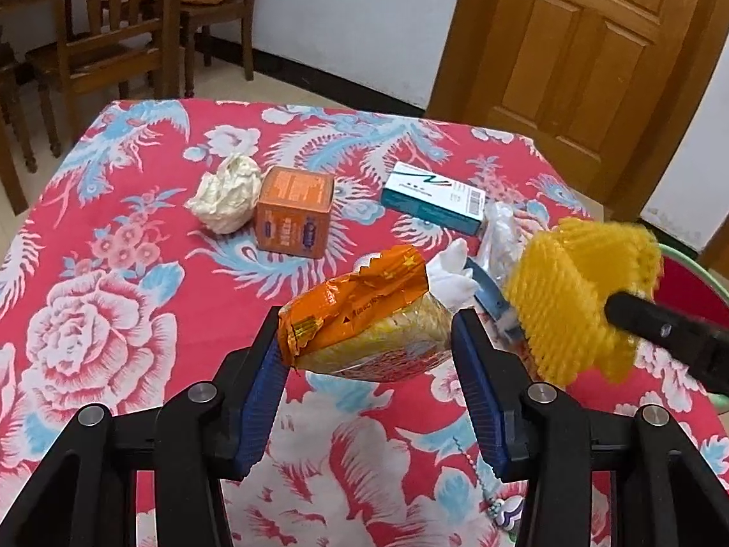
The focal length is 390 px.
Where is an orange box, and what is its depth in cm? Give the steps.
Location: (295, 200)
Edges: (286, 253), (300, 170)
Span in pixels = √((300 - 286)² + (253 - 170)²) = 84 px
True span ≈ 6.0 cm
Distance = focal length × true span / span in pixels = 390 × 6.0 / 84 = 27.9 cm
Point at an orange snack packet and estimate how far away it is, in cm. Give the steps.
Location: (338, 309)
Edges: (278, 339), (424, 266)
Span in pixels = √((424 - 278)² + (339 - 266)²) = 163 px
True span ≈ 4.5 cm
Distance = focal length × true span / span in pixels = 390 × 4.5 / 163 = 10.8 cm
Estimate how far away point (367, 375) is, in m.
0.123
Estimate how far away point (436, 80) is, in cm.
150.7
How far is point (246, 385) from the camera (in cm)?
8.0
